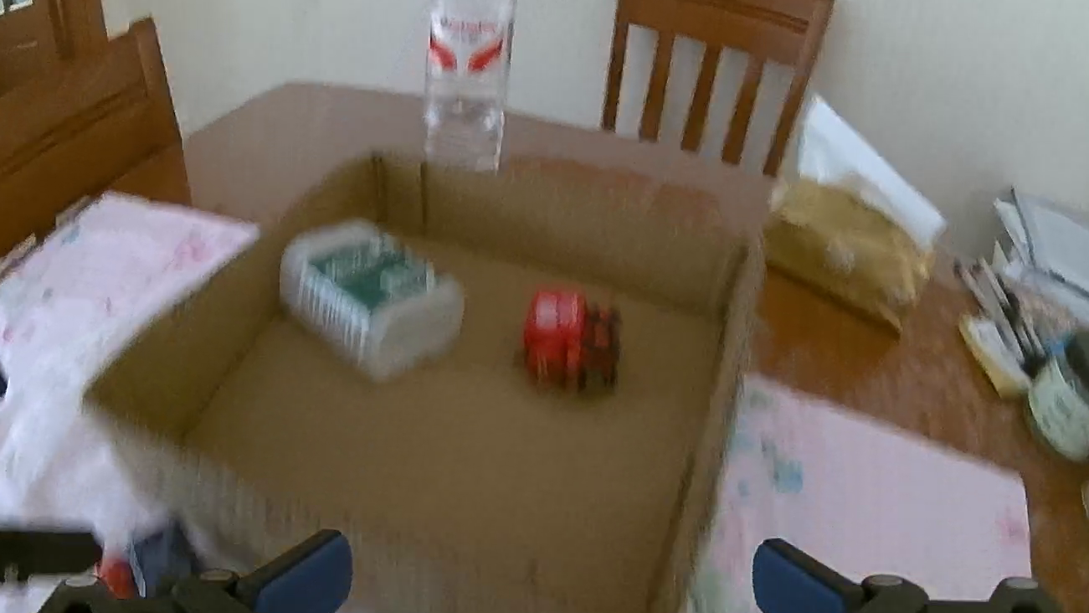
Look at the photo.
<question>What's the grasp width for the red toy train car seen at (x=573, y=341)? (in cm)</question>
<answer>4.8 centimetres</answer>
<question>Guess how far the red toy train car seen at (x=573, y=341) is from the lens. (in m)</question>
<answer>0.310 metres</answer>
